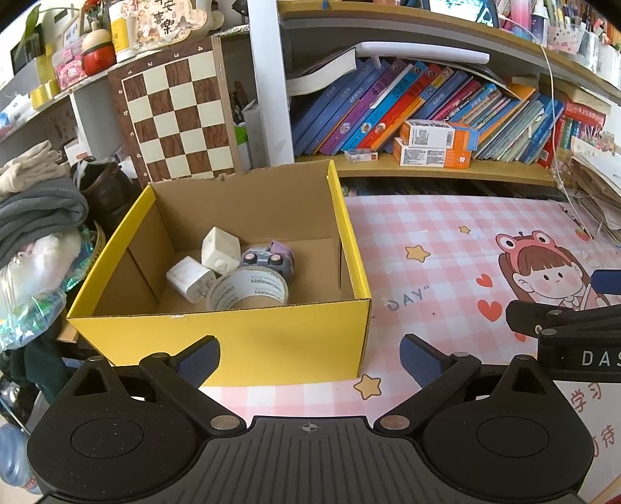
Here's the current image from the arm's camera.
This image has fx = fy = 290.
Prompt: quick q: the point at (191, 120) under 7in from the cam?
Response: no

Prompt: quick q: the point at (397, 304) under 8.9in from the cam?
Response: no

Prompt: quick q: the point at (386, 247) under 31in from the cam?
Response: yes

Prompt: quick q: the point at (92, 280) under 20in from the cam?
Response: yes

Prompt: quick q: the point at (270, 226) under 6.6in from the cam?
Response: no

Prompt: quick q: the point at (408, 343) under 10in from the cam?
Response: yes

